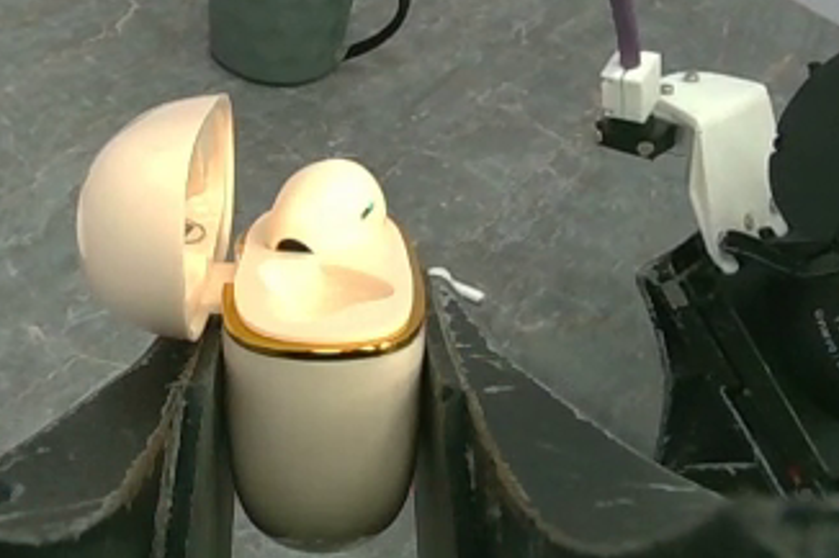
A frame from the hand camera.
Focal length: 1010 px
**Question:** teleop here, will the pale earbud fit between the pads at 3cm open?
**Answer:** Yes.

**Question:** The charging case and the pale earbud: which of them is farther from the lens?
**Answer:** The pale earbud.

